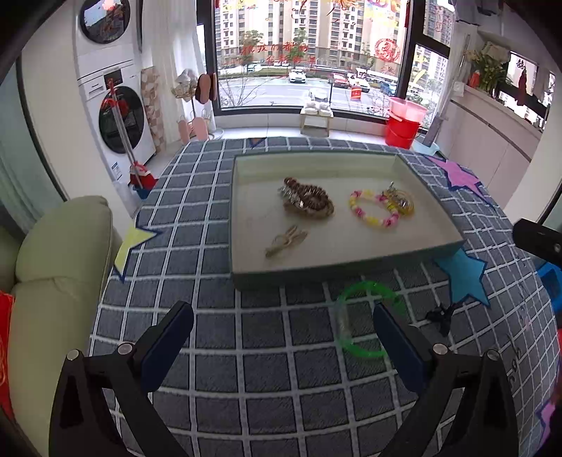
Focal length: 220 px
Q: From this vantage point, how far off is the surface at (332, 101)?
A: Roughly 1.673 m
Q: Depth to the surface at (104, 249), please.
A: Roughly 0.368 m
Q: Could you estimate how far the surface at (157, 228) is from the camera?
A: Roughly 0.252 m
